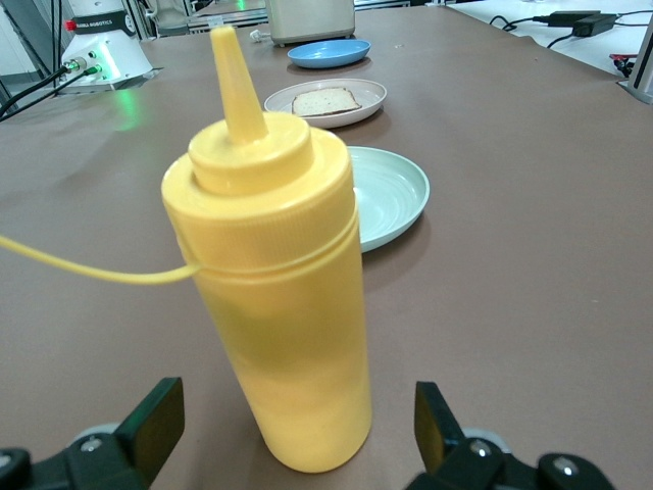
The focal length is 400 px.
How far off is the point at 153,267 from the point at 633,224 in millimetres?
430

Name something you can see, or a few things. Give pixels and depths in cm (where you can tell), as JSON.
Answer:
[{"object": "bottle", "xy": [275, 307], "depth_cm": 12.7}, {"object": "plate", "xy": [370, 94]}, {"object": "slice", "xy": [323, 102], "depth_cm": 64.0}]

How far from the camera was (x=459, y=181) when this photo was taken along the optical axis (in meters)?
0.431

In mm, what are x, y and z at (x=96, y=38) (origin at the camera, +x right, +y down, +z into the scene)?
(-542, -486, 911)

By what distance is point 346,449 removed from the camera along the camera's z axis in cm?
20.2

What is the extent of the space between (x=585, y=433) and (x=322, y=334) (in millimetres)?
167

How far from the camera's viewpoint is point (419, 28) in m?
1.157

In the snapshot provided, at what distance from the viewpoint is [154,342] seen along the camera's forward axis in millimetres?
291

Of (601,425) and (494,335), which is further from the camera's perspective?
(494,335)

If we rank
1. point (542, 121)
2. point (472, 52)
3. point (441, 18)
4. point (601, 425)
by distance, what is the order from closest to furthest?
point (601, 425) < point (542, 121) < point (472, 52) < point (441, 18)

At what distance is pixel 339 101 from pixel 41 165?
0.471 meters

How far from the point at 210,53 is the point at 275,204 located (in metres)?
1.269

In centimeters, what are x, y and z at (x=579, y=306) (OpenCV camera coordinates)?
(17.6, 4.2, 27.5)

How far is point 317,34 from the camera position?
1128mm

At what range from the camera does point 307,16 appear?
110.3cm

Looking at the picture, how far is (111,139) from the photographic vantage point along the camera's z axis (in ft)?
2.170

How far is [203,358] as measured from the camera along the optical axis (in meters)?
0.275

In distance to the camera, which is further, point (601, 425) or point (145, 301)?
point (145, 301)
